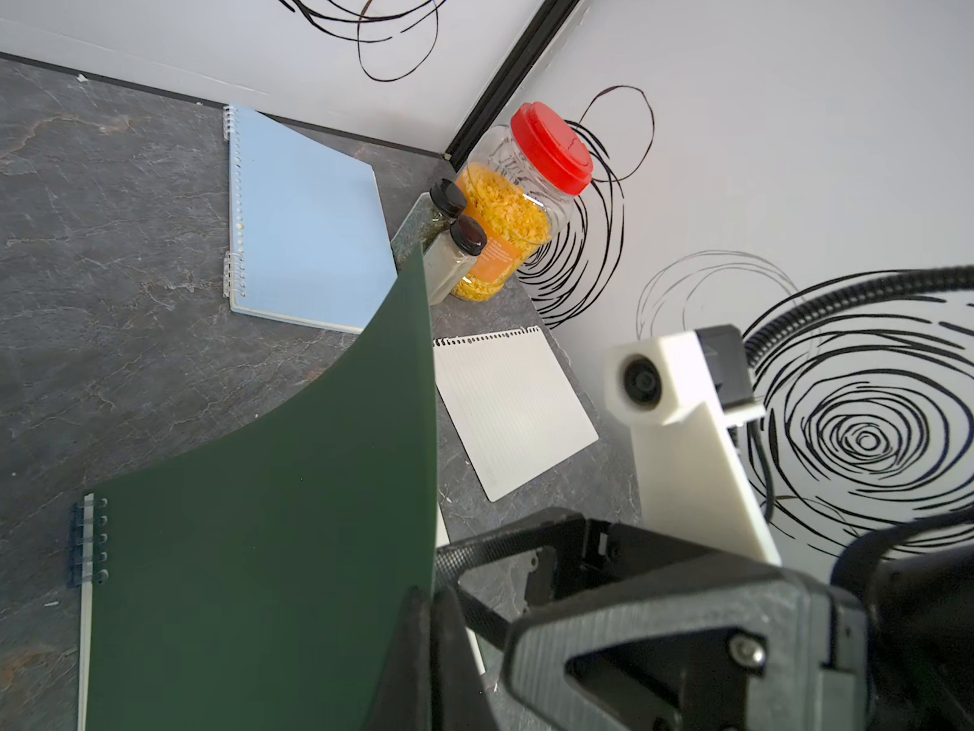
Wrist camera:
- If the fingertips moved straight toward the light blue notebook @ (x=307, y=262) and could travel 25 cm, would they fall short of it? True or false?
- true
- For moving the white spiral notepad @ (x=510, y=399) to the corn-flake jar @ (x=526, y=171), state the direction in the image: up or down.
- up
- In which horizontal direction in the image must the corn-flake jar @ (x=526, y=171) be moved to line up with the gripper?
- left
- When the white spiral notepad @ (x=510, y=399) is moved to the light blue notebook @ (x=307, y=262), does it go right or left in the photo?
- left
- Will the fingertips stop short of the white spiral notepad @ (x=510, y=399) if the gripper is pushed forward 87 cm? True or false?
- false
